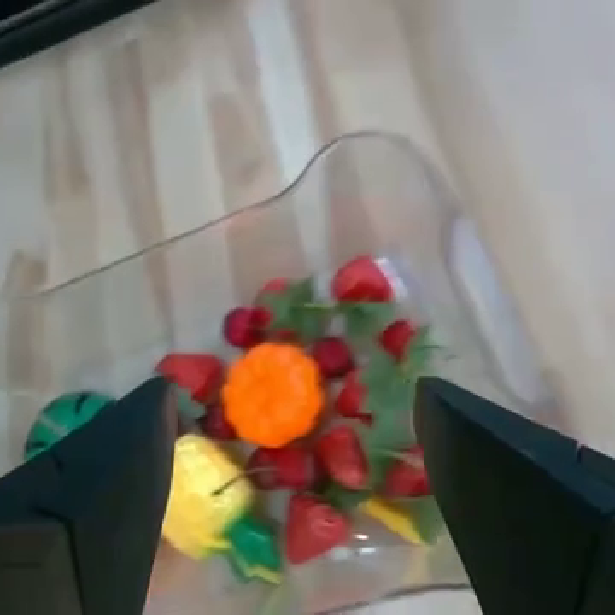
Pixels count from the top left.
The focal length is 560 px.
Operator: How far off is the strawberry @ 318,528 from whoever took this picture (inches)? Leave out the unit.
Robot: 9.9
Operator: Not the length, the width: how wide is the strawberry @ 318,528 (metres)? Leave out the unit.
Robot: 0.029
